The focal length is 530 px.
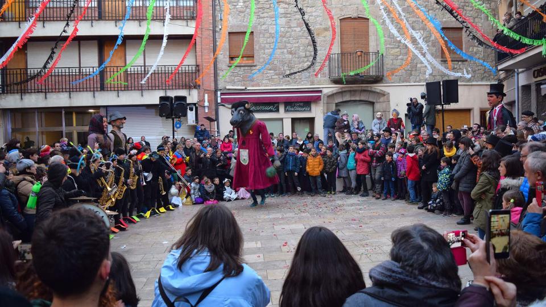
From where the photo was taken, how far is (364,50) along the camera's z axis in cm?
2392

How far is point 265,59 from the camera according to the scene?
2334cm

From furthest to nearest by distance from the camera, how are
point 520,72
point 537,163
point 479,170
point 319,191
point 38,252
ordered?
point 520,72, point 319,191, point 479,170, point 537,163, point 38,252

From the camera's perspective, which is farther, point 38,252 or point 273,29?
point 273,29

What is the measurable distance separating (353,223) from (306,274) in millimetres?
7371

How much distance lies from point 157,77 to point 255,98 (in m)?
4.60

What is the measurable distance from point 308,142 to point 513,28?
7.48 m

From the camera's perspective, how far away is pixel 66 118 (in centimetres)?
2467

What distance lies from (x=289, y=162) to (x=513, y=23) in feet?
28.2

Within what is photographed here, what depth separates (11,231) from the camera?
22.9ft

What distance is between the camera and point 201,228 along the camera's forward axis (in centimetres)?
330

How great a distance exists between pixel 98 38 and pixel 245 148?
14.4 m

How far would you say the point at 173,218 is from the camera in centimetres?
1211

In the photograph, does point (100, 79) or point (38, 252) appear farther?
point (100, 79)

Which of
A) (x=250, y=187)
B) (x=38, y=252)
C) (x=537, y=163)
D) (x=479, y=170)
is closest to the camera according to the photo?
(x=38, y=252)

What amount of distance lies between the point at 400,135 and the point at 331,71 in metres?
7.56

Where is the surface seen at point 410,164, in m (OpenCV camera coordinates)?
(3.36, 0.26, 12.88)

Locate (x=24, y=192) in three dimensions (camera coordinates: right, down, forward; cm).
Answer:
(-357, 56, 758)

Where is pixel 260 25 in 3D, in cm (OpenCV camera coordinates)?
(-54, -563, 2328)

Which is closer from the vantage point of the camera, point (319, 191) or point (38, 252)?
point (38, 252)

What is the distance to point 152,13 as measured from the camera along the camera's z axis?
22.6m

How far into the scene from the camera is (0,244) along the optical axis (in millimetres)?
2648

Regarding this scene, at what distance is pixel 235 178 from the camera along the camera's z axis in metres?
12.8
